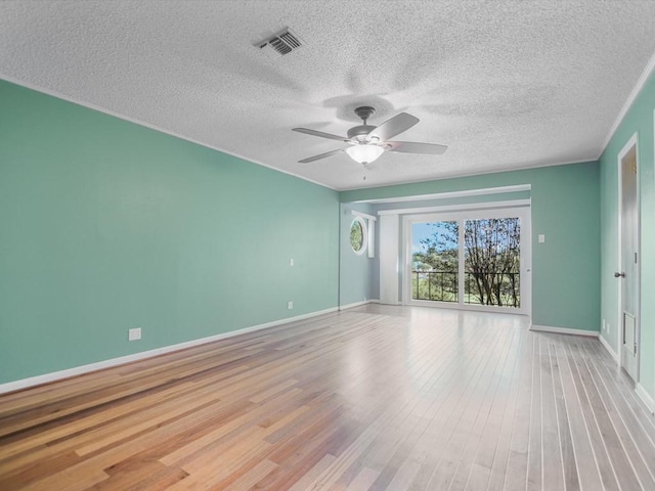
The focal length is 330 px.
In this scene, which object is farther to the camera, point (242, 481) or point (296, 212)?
point (296, 212)

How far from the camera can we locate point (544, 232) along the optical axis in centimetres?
498

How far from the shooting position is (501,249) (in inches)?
267

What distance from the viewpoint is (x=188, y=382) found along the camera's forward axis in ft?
9.43

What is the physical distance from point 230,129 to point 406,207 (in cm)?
496

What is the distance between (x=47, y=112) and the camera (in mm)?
2855

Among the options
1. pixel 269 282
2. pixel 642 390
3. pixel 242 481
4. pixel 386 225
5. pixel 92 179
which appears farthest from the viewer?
pixel 386 225

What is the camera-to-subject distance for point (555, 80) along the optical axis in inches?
101

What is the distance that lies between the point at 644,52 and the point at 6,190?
475 cm

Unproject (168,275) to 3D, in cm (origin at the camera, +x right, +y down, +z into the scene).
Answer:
(-180, 34, 375)

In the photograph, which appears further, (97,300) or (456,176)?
(456,176)

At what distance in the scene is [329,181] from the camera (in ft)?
20.0

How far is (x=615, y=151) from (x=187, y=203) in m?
4.83

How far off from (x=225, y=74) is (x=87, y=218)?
6.20 ft

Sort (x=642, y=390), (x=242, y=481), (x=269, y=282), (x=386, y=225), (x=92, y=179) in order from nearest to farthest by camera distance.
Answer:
1. (x=242, y=481)
2. (x=642, y=390)
3. (x=92, y=179)
4. (x=269, y=282)
5. (x=386, y=225)

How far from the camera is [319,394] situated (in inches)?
104

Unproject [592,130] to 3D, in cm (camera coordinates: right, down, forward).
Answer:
(286, -124, 359)

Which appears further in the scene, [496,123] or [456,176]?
[456,176]

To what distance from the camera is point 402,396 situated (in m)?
2.62

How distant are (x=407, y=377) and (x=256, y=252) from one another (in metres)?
2.81

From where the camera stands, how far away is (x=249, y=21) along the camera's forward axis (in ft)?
6.39

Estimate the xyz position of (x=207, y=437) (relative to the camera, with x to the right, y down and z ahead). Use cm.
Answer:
(-73, 116, 200)

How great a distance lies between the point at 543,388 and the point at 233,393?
2.57m
